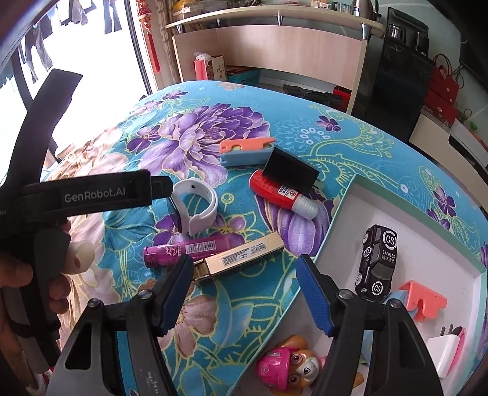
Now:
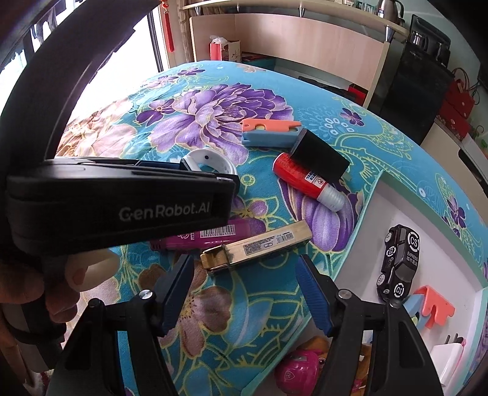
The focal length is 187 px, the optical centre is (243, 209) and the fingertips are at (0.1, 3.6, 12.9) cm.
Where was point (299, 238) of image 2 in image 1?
[271, 248]
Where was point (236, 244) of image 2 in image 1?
[216, 257]
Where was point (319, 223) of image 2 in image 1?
[295, 231]
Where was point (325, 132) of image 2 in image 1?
[300, 143]
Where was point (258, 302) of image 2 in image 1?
[240, 306]
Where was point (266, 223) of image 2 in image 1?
[244, 237]
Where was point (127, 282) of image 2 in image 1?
[128, 295]
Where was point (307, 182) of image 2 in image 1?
[280, 195]
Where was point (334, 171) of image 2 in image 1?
[304, 183]
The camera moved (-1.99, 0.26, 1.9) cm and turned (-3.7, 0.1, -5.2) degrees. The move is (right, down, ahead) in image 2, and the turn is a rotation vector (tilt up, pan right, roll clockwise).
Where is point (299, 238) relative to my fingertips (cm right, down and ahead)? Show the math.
Same point in image 1: (271, 248)
Lens distortion: small
Without the rotation = (271, 248) rotated by (3.7, -0.1, 5.2) degrees = (267, 238)
Shift in x = 267 - 299 = -32 px
Pixels from centre = 267 - 243 = 24 px
Depth = (focal length * move right - pixels from centre * move ahead) / shift = (187 * (-1.99) - 24 * 1.9) / (-32) = (-372.13 - 45.6) / (-32) = -417.73 / (-32) = 13.1 cm
Right of the camera ≈ 4.1 cm
Down from the camera ≈ 2.1 cm
From the fingertips = (right, down, depth) - fingertips = (4.1, 2.1, 13.1) - (0.1, 3.6, 12.9) = (4.0, -1.5, 0.2) cm
Is that point where the fingertips would close? maybe
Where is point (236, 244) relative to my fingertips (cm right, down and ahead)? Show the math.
Same point in image 1: (216, 257)
Lens distortion: small
Without the rotation = (216, 257) rotated by (3.7, -0.1, 5.2) degrees = (212, 242)
Shift in x = 212 - 236 = -24 px
Pixels from centre = 212 - 243 = -31 px
Depth = (focal length * move right - pixels from centre * move ahead) / shift = (187 * (-1.99) - (-31) * 1.9) / (-24) = (-372.13 - (-58.9)) / (-24) = -313.23 / (-24) = 13.1 cm
Right of the camera = (x - centre x) * depth / focal length = (236 - 243) * 13.1 / 187 = -0.5 cm
Down from the camera = (y - centre y) * depth / focal length = (244 - 209) * 13.1 / 187 = 2.5 cm
From the fingertips = (right, down, depth) - fingertips = (-0.5, 2.5, 13.1) - (0.1, 3.6, 12.9) = (-0.6, -1.1, 0.2) cm
Is that point where the fingertips would close? maybe
